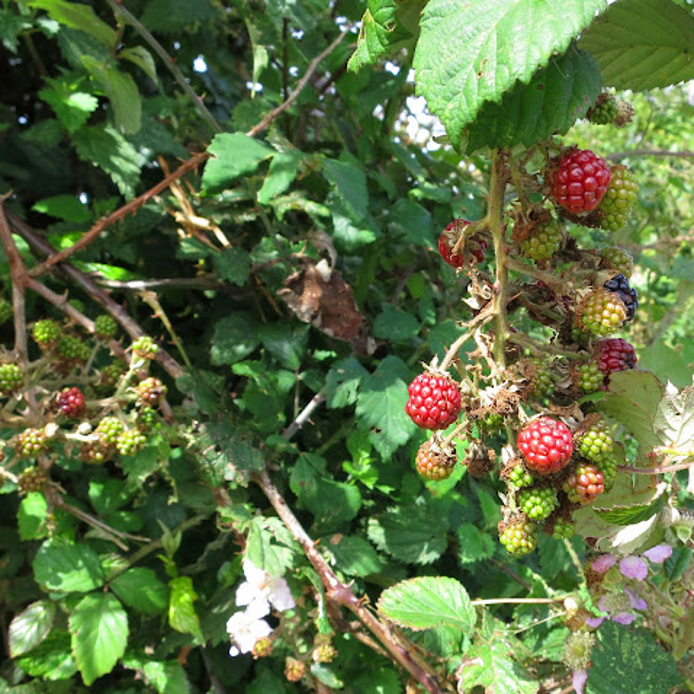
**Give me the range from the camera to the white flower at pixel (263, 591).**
29.9 centimeters

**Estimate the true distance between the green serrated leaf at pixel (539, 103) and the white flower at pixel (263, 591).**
18.1 centimeters

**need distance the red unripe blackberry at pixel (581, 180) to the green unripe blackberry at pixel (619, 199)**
1.6 centimeters

